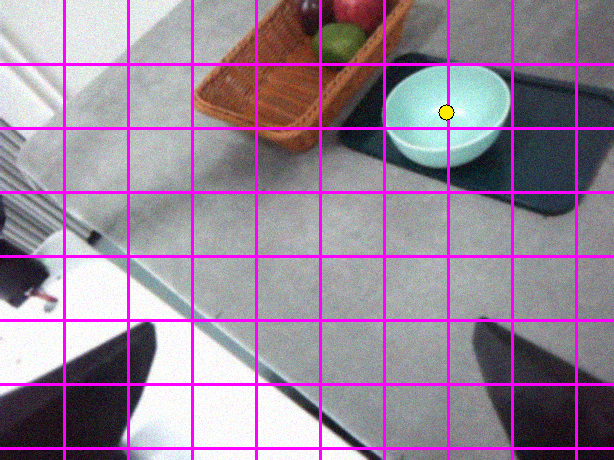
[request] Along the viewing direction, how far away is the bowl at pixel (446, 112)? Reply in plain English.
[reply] 480 mm, roughly.
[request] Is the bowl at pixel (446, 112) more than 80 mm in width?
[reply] yes
